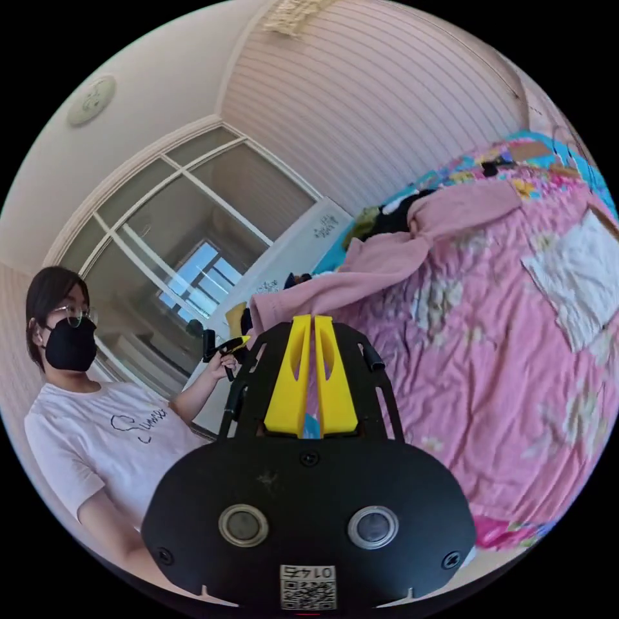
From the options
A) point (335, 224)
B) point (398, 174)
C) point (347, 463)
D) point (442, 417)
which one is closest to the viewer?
point (347, 463)

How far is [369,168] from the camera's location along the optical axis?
1.455m

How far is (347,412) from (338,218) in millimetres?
2249

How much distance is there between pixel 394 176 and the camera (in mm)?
1391

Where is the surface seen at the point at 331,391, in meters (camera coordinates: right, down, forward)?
(0.010, 0.031, 0.071)

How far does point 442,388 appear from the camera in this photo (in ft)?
1.041

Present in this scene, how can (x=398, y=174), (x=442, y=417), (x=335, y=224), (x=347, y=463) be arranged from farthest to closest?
(x=335, y=224) > (x=398, y=174) > (x=442, y=417) > (x=347, y=463)

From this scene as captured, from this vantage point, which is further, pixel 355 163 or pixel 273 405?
pixel 355 163

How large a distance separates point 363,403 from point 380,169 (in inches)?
84.34

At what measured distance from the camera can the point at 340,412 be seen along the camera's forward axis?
0.206 ft

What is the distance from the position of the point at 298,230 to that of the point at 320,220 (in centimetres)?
30.4

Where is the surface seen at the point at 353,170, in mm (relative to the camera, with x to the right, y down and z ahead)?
(488, -1558, 1561)

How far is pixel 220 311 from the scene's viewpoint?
1.545 m

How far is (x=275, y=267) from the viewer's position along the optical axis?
5.606 feet

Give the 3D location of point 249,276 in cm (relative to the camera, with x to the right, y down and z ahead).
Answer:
(-54.4, -36.7, 163.4)

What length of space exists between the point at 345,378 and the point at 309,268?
179.8 centimetres

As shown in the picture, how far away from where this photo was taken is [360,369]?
0.079m

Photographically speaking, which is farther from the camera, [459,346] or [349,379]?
[459,346]

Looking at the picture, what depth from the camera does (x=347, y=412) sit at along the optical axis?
6.3cm

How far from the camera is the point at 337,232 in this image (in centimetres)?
193.3

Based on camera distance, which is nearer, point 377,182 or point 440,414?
point 440,414

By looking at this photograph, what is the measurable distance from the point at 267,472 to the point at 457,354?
1.506 feet

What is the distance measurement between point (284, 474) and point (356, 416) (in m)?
0.034
